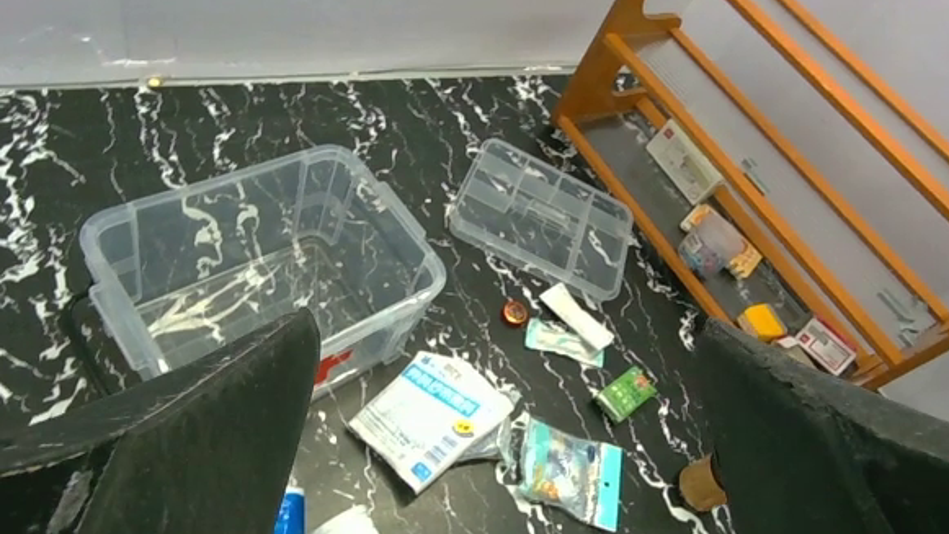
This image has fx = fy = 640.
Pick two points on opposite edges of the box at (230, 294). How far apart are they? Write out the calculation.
True size: about 22.7 cm
Opposite edges: (109, 331), (424, 237)
Size in the image = sqrt((424 - 109)^2 + (331 - 237)^2) = 329 px
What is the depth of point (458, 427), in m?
0.535
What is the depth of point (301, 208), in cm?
58.4
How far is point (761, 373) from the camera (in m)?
0.109
